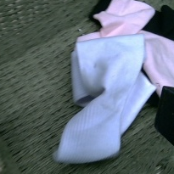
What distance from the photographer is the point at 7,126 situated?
236mm

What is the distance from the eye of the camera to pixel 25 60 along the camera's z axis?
266mm

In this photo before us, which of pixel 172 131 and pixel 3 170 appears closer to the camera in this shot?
pixel 172 131

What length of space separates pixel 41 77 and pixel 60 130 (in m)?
0.08

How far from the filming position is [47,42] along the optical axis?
281 millimetres

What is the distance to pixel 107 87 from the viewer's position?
201 millimetres

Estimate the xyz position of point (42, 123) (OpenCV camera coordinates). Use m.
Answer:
(-0.061, 0.050, 0.247)

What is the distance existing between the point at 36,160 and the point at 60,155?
51mm

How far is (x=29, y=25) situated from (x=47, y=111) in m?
0.14

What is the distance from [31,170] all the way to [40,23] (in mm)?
220

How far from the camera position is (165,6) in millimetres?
319

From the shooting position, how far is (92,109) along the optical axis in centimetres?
19.9

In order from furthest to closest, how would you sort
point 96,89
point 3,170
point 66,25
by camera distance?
point 66,25, point 96,89, point 3,170

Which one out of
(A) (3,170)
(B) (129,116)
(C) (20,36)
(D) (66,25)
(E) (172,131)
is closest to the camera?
(E) (172,131)

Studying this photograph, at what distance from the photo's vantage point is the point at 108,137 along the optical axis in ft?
0.69

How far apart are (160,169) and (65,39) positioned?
0.740ft

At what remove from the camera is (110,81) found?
0.666 feet

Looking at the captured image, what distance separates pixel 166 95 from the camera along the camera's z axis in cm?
9.4

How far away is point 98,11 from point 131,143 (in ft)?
0.67

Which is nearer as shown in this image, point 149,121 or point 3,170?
point 3,170

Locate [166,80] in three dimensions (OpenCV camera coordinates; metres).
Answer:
(0.100, -0.008, 0.259)

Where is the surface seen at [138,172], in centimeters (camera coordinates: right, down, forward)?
(6.6, 11.3, 25.4)

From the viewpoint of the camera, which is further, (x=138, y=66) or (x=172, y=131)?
(x=138, y=66)
